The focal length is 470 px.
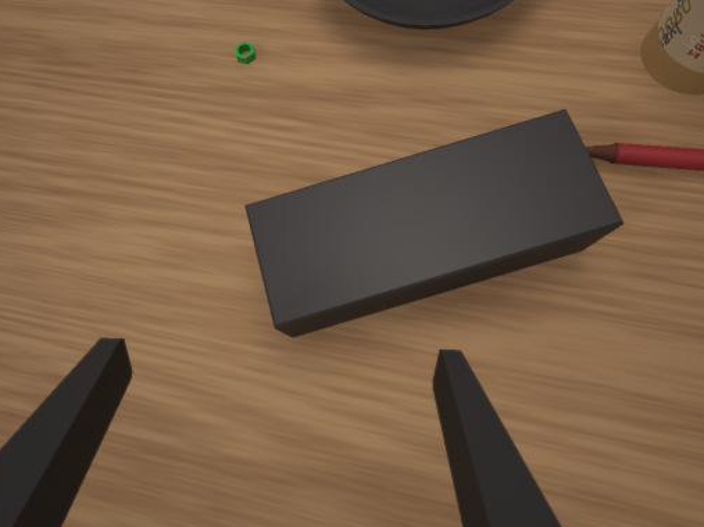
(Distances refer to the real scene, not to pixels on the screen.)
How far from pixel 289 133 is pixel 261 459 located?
0.481ft

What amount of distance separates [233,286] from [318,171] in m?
0.07

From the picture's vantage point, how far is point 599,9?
9.15 inches

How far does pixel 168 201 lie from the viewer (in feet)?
0.72

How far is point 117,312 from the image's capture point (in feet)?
0.68

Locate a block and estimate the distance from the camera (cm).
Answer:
(429, 223), 17.0 cm

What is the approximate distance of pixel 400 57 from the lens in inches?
9.15

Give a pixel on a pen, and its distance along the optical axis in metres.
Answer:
(688, 158), 0.202 metres

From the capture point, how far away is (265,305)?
0.674 feet

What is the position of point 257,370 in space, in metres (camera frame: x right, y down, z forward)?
(-0.040, 0.045, 0.199)

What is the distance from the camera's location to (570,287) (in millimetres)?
200

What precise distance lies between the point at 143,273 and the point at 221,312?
0.04 metres

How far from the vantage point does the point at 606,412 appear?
0.616 feet

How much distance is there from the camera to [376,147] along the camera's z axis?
0.22 metres

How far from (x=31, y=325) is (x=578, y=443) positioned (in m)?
0.24

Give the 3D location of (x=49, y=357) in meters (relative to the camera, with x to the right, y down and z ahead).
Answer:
(-0.135, 0.041, 0.205)

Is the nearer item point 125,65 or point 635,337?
point 635,337

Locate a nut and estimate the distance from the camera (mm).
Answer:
[242,50], 237 mm
